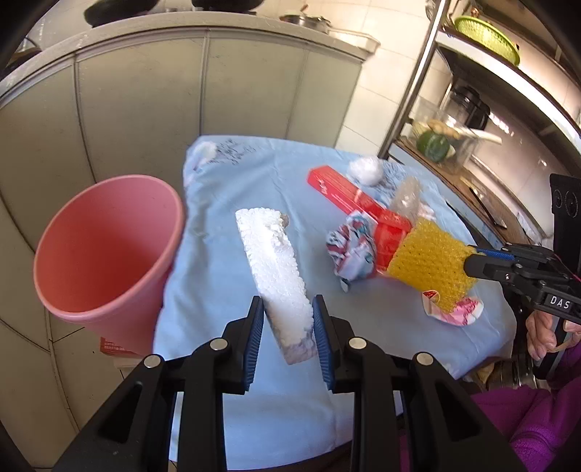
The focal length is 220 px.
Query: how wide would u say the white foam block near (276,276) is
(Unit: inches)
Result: Somewhere near 1.0 inches.
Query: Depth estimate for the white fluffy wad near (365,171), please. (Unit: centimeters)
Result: That's 35.3 centimeters.
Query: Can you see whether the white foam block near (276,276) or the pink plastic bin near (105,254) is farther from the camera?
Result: The pink plastic bin is more distant.
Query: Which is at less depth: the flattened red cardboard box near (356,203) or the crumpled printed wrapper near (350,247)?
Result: The crumpled printed wrapper is closer to the camera.
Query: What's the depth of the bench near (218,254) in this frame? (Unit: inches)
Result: 8.8 inches from the camera.
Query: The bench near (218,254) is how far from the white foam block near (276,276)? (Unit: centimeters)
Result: Around 11.6 centimeters.
